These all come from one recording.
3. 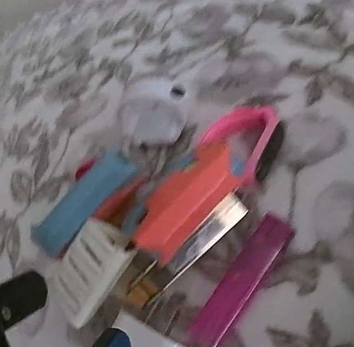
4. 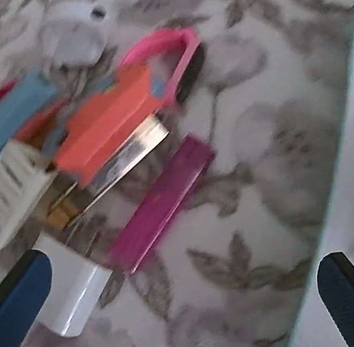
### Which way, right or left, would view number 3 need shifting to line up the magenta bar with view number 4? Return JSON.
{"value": "left"}

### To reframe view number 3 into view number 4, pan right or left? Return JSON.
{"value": "right"}

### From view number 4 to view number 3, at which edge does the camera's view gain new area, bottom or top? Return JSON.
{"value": "top"}

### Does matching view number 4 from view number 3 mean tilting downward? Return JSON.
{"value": "yes"}

